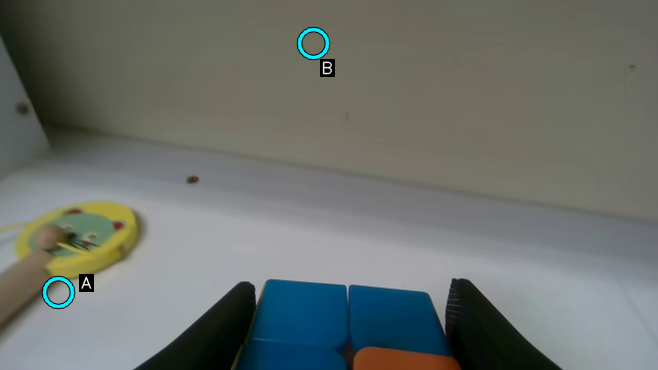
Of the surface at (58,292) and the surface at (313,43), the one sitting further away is the surface at (313,43).
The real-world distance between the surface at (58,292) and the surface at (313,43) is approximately 7.1 inches.
